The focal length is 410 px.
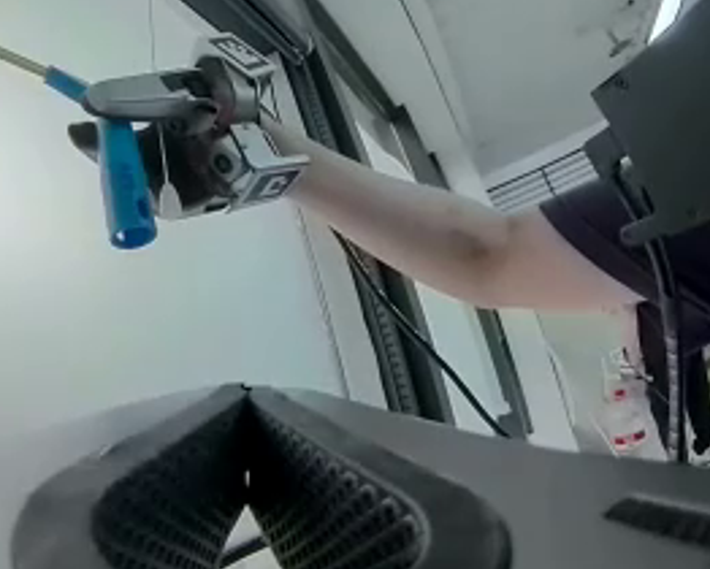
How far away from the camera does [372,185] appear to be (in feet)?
1.137

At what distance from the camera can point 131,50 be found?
1.252 feet

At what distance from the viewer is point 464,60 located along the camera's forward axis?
2.528 metres

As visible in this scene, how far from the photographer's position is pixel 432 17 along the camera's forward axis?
6.690 ft

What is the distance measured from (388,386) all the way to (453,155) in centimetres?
303.2

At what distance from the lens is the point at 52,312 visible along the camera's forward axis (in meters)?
0.255

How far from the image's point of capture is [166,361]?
0.353 metres

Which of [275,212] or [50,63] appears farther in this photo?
[275,212]

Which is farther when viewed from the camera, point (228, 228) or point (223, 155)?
point (228, 228)

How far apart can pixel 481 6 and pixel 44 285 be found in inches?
103.21

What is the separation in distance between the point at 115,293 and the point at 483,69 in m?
3.026

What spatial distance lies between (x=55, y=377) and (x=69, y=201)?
0.481 feet

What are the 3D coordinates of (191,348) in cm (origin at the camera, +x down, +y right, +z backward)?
(6.8, -15.7, -38.7)

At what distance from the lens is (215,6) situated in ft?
1.720

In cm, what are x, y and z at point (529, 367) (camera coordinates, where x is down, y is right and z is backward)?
(59.3, 122.1, -295.8)

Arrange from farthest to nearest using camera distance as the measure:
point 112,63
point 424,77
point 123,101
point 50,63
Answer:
point 424,77, point 112,63, point 50,63, point 123,101

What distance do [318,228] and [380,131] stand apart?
163.2 centimetres

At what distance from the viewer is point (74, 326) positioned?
0.271 metres

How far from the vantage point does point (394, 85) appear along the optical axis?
218.8 centimetres

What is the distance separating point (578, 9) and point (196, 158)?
3172mm

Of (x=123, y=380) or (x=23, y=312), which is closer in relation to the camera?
(x=23, y=312)

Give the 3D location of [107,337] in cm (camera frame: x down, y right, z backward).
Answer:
(5.1, -19.8, -29.8)

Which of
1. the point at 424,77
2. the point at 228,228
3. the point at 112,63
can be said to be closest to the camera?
the point at 112,63
